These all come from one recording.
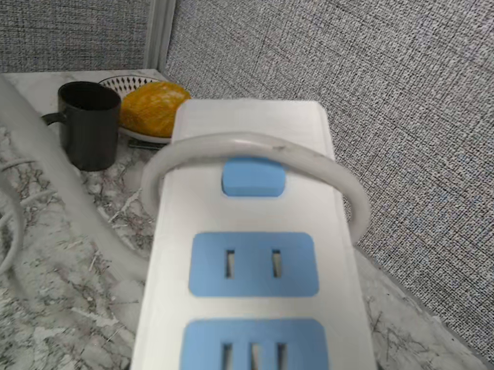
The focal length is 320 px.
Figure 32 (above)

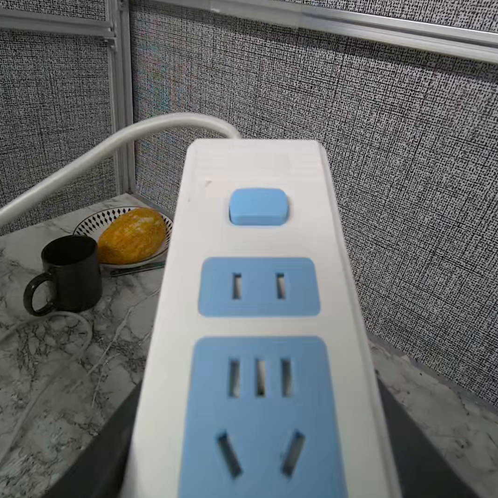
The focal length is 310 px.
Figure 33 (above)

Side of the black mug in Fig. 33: left.
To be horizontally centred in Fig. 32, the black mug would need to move right.
